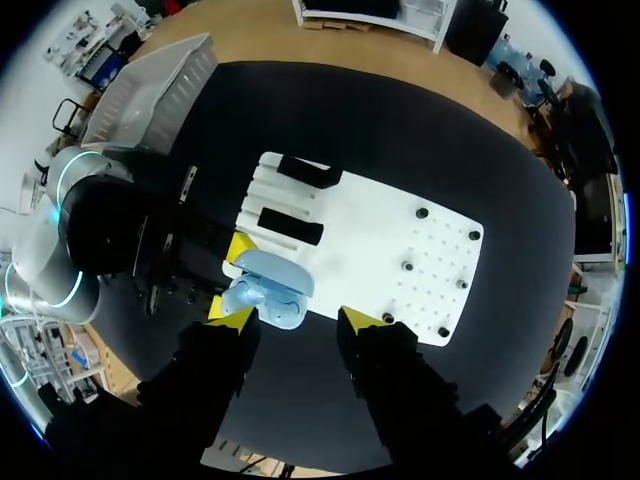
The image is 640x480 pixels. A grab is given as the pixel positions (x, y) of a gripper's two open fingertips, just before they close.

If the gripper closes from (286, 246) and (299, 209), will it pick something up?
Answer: Yes

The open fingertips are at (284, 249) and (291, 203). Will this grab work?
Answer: Yes

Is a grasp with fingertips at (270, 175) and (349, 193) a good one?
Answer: Yes

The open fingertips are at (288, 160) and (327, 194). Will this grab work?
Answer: No

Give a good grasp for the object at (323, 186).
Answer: [[303, 194], [317, 159]]

